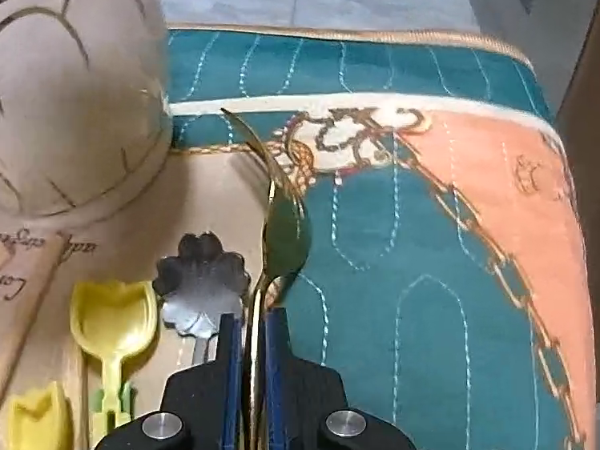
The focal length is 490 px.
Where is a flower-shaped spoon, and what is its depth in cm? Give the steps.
Position in the image: (203, 281)
Endpoints: (164, 324), (236, 253)
Size in the image = sqrt((236 - 164)**2 + (324 - 253)**2) = 101 px
True size ~ 2.8 cm
Distance from the camera = focal length * true size / size in the image = 490 * 2.8 / 101 = 13.6 cm
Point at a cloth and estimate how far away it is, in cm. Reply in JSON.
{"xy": [415, 281], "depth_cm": 13.3}
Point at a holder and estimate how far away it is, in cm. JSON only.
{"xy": [14, 79], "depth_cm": 10.4}
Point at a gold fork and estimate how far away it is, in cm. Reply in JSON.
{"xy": [283, 225], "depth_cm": 14.5}
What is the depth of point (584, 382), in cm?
10.8
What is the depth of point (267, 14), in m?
1.130
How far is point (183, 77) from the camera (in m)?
0.197
